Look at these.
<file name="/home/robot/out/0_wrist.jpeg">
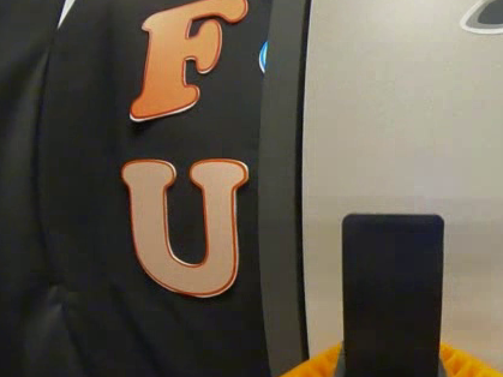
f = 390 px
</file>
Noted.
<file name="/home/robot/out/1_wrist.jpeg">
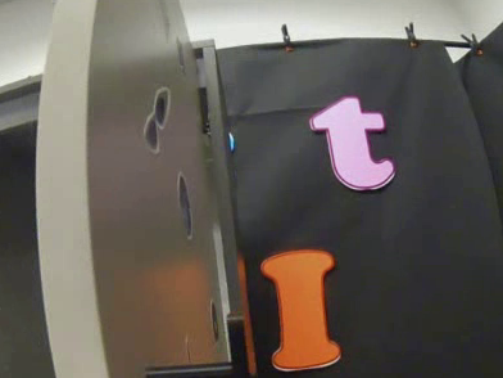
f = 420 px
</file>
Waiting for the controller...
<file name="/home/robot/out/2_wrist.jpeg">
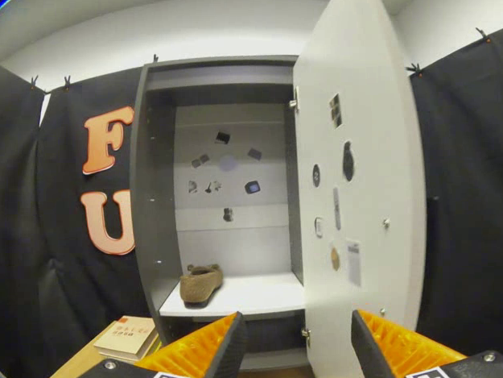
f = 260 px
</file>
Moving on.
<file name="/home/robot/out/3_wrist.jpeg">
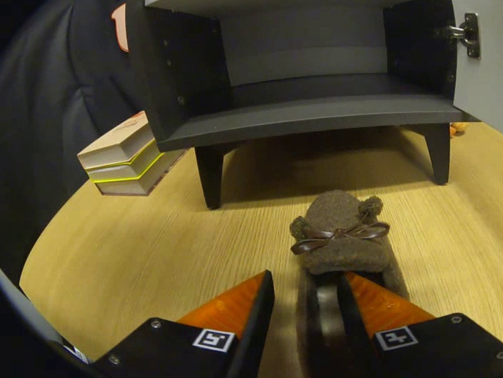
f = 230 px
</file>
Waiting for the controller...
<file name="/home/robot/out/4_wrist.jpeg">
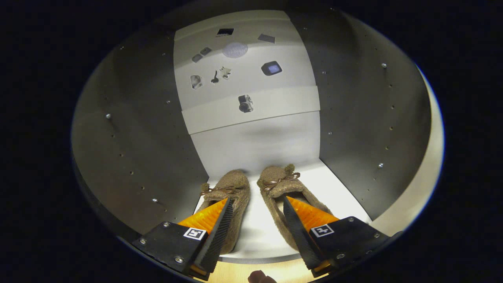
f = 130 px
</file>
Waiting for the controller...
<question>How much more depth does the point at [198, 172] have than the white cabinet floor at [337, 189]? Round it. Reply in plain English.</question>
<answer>Around 3 in deeper.</answer>
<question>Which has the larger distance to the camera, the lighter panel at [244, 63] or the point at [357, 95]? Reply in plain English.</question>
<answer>The lighter panel at [244, 63] lies farther out.</answer>
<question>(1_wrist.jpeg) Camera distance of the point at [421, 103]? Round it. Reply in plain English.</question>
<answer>It's 41 in away.</answer>
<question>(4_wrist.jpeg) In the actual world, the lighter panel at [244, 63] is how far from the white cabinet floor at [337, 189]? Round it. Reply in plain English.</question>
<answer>15 in</answer>
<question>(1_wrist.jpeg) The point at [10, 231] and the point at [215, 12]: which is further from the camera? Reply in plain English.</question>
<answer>That's the point at [215, 12].</answer>
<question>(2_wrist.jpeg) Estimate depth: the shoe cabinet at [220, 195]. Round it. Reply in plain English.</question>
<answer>Approximately 31 in.</answer>
